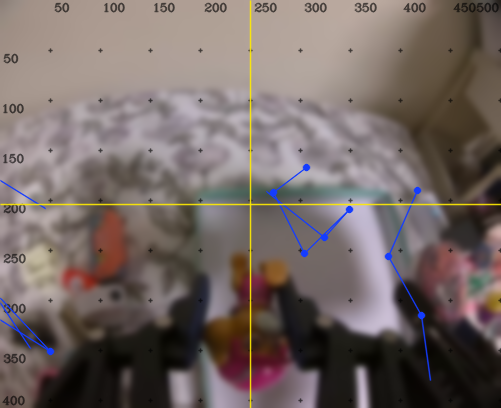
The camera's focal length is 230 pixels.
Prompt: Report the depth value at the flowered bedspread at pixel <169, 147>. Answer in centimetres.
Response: 26.8 cm

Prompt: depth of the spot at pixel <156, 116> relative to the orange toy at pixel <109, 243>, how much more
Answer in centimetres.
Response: 11.4 cm

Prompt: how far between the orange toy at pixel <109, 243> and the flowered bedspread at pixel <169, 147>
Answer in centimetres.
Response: 14.4 cm

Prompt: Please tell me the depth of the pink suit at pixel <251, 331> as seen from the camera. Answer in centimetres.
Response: 8.1 cm

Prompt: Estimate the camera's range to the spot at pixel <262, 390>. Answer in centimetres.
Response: 14.9 cm

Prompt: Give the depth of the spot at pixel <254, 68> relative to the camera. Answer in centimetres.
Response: 32.6 cm

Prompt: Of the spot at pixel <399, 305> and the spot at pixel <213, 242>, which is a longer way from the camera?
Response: the spot at pixel <213, 242>

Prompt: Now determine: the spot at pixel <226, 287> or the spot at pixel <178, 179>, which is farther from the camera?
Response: the spot at pixel <178, 179>

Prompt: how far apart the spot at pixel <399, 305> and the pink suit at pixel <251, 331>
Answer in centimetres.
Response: 10.2 cm

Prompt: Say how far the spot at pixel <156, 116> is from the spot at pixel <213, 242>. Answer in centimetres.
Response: 21.3 cm

